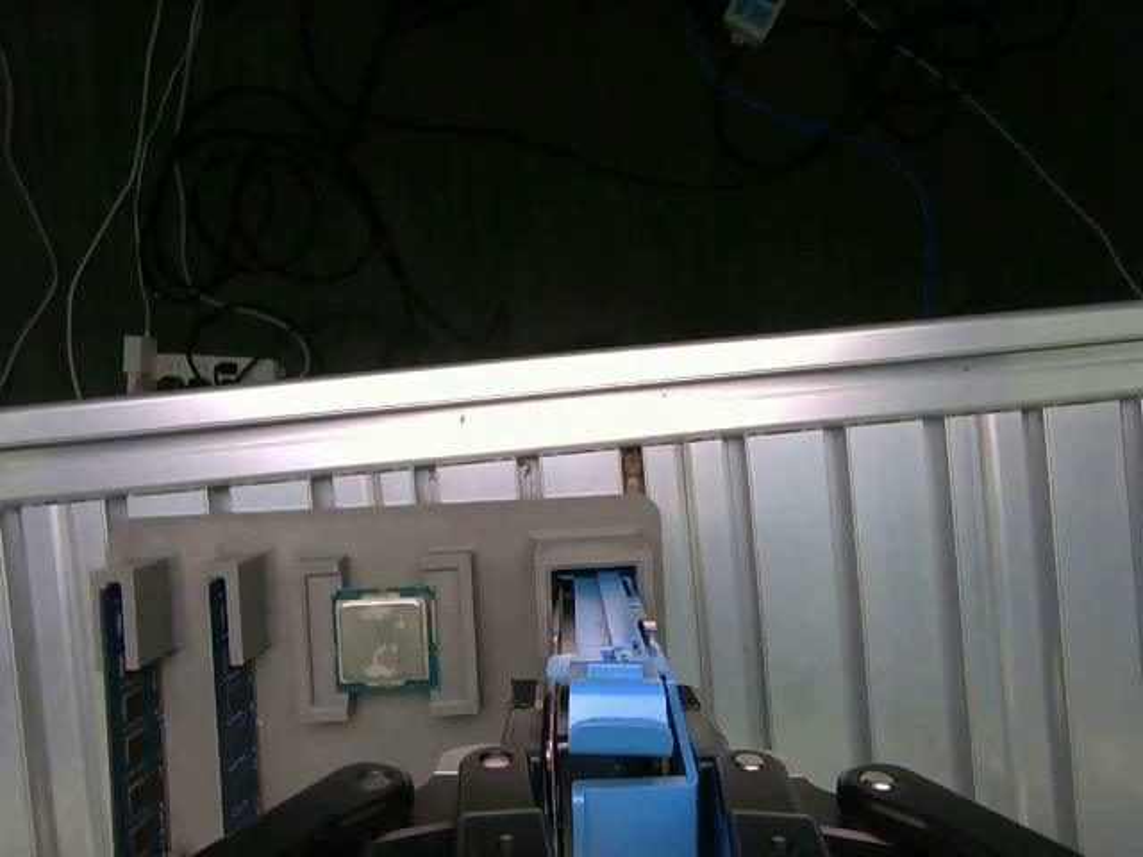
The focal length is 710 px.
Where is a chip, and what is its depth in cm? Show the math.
Location: (384, 640)
Edges: (334, 643), (436, 638)
Size in the image = sqrt((436 - 334)^2 + (643 - 638)^2) = 102 px
Actual size: about 3.6 cm
Distance from the camera = focal length * actual size / size in the image = 710 * 3.6 / 102 = 25.1 cm
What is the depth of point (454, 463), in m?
0.27
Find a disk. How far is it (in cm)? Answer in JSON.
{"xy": [615, 716], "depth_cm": 11.8}
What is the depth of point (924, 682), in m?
0.28
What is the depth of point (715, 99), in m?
1.10
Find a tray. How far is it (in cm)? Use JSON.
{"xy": [483, 538], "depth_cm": 26.6}
